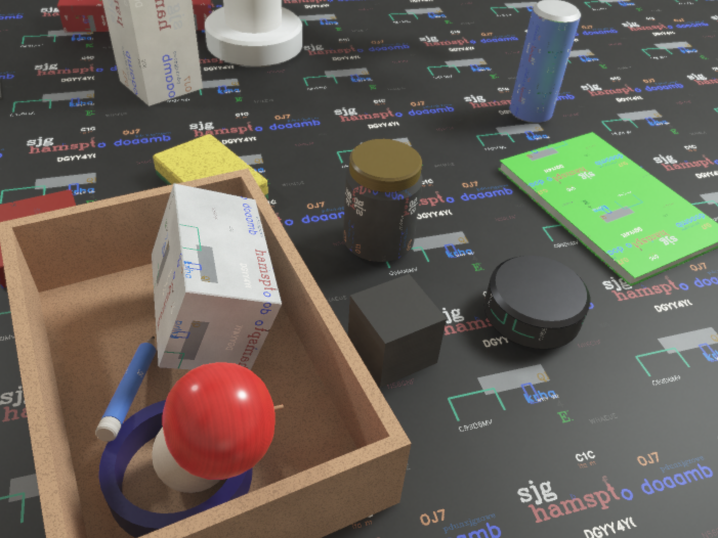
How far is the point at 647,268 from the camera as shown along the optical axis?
61.6cm

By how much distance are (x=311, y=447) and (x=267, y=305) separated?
10.8 cm

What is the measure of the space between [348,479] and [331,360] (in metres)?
0.10

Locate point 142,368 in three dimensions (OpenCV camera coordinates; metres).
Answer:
(-0.158, 0.073, 0.493)

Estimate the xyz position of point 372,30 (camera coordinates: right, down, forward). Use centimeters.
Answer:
(2.0, -34.8, 97.4)

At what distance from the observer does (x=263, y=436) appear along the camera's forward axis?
14.96 inches

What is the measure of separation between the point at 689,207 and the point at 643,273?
0.13 m

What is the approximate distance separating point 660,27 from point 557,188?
525mm

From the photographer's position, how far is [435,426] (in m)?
0.50

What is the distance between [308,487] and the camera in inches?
14.90

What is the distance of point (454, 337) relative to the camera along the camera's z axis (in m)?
0.56

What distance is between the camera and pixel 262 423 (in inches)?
14.90

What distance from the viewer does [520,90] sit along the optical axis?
0.79m

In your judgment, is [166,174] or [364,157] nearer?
[364,157]

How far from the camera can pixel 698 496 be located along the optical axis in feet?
1.52

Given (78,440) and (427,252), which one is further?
(427,252)

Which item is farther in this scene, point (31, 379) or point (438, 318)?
point (438, 318)
